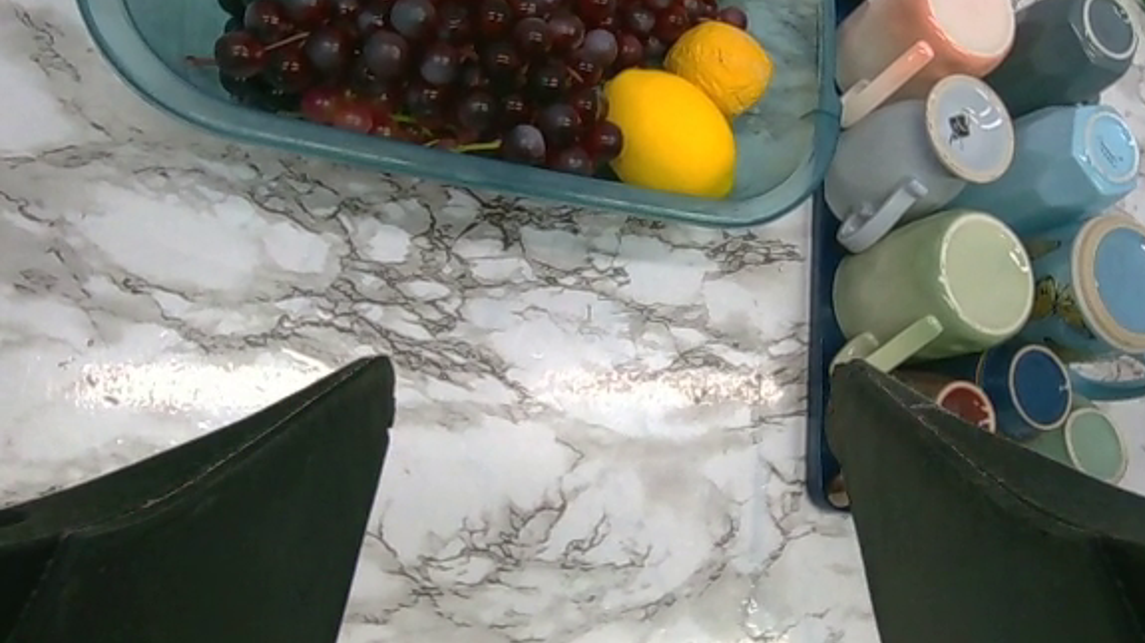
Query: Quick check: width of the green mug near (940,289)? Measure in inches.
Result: 3.1 inches.
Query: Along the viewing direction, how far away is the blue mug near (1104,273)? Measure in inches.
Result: 17.5 inches.
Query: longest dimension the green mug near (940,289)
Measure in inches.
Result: 4.5 inches.
